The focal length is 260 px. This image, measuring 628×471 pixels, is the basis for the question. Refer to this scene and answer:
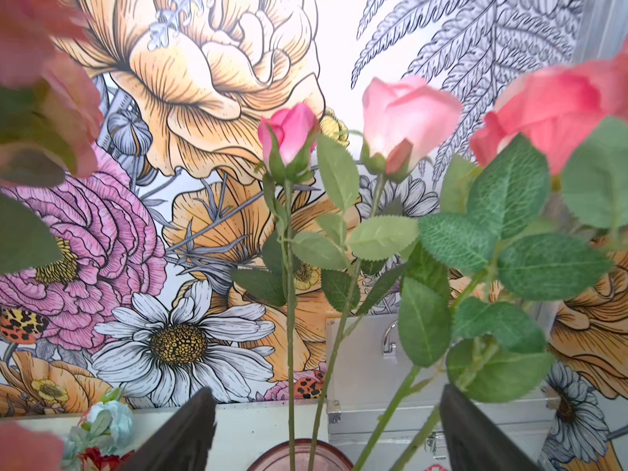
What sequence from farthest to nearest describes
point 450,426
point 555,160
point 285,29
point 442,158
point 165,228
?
1. point 165,228
2. point 442,158
3. point 285,29
4. point 555,160
5. point 450,426

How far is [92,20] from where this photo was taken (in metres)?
0.305

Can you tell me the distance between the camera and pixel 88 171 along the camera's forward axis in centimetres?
16.7

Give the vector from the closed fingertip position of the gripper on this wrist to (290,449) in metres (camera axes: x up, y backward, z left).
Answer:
(-0.097, -0.102, 0.022)

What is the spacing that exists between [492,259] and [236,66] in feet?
1.049

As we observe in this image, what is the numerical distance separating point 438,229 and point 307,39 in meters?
0.265

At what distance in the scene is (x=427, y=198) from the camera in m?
0.353

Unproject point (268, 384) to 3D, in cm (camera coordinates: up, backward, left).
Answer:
(-26.0, -48.6, 8.3)

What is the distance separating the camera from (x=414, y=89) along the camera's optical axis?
15.9 centimetres

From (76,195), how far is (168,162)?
5.54 inches

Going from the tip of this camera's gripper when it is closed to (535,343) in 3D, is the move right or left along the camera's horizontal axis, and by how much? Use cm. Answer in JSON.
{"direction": "right", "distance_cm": 9.4}

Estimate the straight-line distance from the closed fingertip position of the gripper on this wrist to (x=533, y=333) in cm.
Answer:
9.6

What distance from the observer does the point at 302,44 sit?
30.2 centimetres

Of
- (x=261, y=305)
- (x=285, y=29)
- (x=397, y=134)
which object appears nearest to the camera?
(x=397, y=134)

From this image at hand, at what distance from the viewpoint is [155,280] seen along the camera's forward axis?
416mm

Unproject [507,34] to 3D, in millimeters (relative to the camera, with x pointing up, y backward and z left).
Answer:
(205, -287, -213)

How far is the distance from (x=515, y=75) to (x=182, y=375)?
654 mm

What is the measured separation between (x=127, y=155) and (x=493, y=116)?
0.400m

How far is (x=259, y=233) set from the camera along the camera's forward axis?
0.382 m

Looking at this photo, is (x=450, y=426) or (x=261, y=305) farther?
(x=261, y=305)

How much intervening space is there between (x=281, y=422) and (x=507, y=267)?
1.492 feet

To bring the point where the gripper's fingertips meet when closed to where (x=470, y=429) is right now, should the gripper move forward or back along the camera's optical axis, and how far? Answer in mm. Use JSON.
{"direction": "back", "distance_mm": 24}

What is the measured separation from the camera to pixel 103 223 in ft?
1.270

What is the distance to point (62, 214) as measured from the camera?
1.263ft

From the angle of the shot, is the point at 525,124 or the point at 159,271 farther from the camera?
the point at 159,271

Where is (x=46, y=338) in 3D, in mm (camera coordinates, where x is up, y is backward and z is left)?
(-165, -464, 456)

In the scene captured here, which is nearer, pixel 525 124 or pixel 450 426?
pixel 450 426
